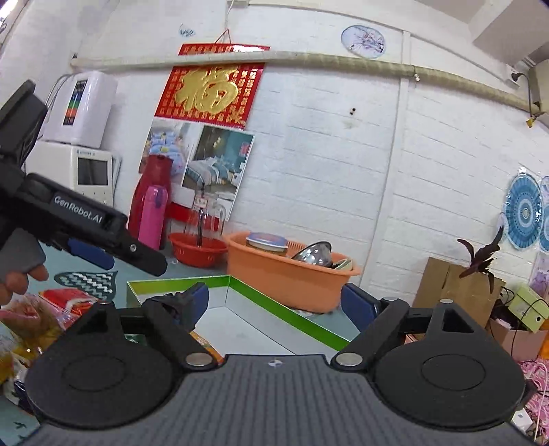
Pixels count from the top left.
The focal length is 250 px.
Looking at this photo, is the box at [261, 298] or the spot at pixel [273, 96] farther from where the picture was taken?

The spot at pixel [273, 96] is farther.

Nearer to camera: the spot at pixel [120, 224], or the spot at pixel [321, 180]?

the spot at pixel [120, 224]

For the log: distance between the spot at pixel [406, 191] and the spot at pixel [417, 25]?

The distance is about 71.0 cm.

Hey, which is nearer the camera, the spot at pixel [313, 248] or the spot at pixel [417, 25]?

The spot at pixel [313, 248] is closest.

Find the real distance, not the image one, between the box at [261, 298] and the spot at pixel [273, 96].

approx 64.7 cm

camera to the spot at pixel [165, 239] distance pls

Around 78.6 cm.

Checking: how far is the spot at pixel [313, 248] from the spot at pixel [120, 224]?

The distance is about 46.0 cm.

How far does the camera sit from the spot at pixel [406, 191]?

I'd say 74.3 cm.

